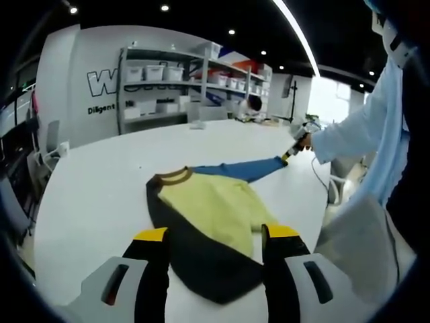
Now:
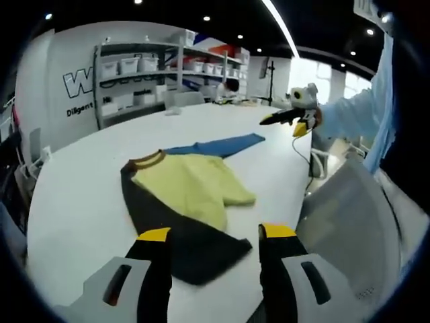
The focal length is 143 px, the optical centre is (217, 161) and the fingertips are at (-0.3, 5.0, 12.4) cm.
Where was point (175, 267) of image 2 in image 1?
[199, 285]
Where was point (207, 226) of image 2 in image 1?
[235, 251]
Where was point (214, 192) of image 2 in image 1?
[242, 217]
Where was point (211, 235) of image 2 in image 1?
[238, 259]
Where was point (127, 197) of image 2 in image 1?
[153, 213]
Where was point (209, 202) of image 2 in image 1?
[237, 227]
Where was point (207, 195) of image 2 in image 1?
[234, 220]
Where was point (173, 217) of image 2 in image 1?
[200, 239]
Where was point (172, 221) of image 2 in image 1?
[199, 243]
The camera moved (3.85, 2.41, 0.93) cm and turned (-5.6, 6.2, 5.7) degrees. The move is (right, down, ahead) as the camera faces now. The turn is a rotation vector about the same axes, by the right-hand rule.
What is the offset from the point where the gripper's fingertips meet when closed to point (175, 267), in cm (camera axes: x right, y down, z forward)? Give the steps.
Same point in image 1: (199, 285)
Lens distortion: too large to triangulate
Depth ~ 15.8 cm
Right of the camera ~ -6.1 cm
Down from the camera ~ 15.4 cm
From the fingertips = (right, down, depth) - fingertips = (-6.1, 15.4, 15.8) - (-0.3, 5.0, 12.4) = (-5.8, 10.4, 3.4) cm
Between the fingers? no
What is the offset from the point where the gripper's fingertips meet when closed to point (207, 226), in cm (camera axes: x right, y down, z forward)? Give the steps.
Same point in image 1: (235, 251)
Lens distortion: too large to triangulate
Depth ~ 20.8 cm
Right of the camera ~ -1.6 cm
Down from the camera ~ 10.3 cm
From the fingertips = (right, down, depth) - fingertips = (-1.6, 10.3, 20.8) - (-0.3, 5.0, 12.4) = (-1.3, 5.3, 8.4) cm
Between the fingers? no
